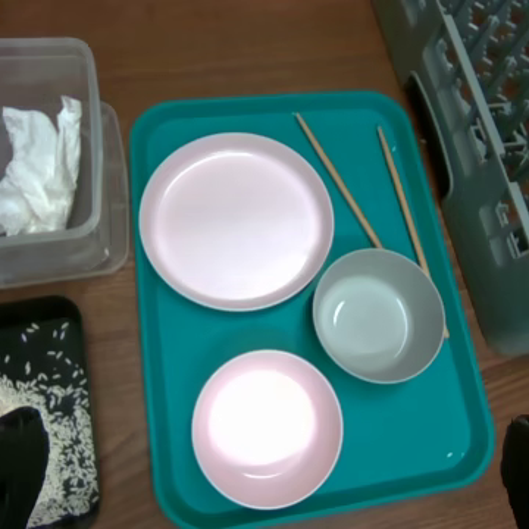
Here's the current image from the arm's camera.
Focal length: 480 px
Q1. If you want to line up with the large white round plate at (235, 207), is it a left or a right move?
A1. Left

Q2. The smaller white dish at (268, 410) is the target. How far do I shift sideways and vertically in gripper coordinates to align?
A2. Left by 8 mm / down by 224 mm

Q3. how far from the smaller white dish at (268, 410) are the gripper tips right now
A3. 334 mm

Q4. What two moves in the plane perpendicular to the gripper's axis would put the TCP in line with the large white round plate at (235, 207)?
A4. Left by 43 mm / down by 86 mm

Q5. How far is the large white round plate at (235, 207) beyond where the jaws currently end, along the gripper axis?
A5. 385 mm

